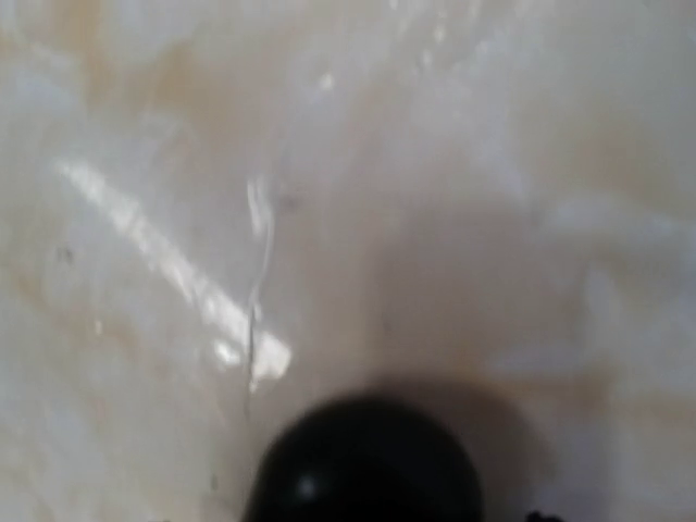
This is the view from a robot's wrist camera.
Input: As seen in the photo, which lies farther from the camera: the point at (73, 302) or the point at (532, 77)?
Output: The point at (73, 302)
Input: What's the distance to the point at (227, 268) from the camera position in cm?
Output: Roughly 10 centimeters
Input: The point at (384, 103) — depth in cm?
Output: Roughly 9 centimeters
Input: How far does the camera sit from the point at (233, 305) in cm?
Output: Roughly 10 centimeters
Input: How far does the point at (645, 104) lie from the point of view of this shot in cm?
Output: Roughly 8 centimeters
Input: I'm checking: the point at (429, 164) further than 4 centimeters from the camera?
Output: Yes
